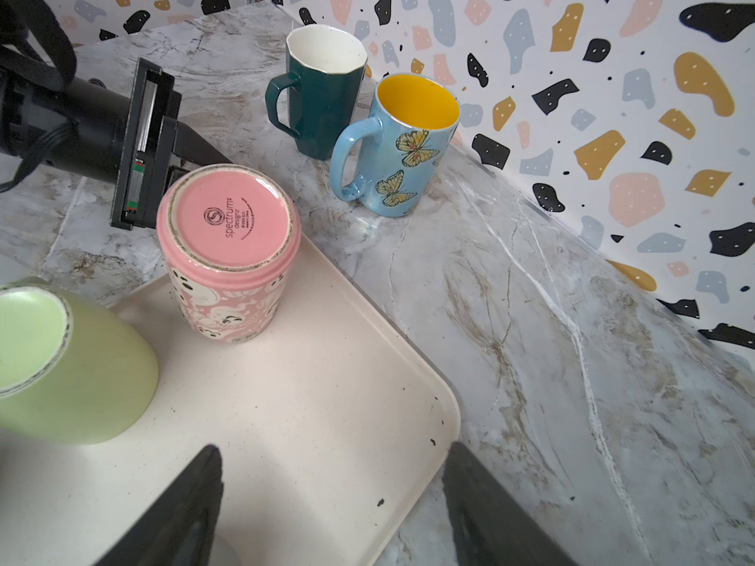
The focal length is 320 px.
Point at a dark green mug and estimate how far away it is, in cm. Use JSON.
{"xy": [327, 56], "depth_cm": 36.4}
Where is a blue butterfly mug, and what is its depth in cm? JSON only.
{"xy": [406, 131], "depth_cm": 28.5}
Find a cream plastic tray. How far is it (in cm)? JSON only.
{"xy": [324, 407], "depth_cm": 26.8}
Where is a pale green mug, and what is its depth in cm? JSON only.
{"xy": [43, 364], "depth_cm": 16.1}
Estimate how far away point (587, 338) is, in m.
0.34
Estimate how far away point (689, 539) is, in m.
0.26
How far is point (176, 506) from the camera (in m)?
0.07
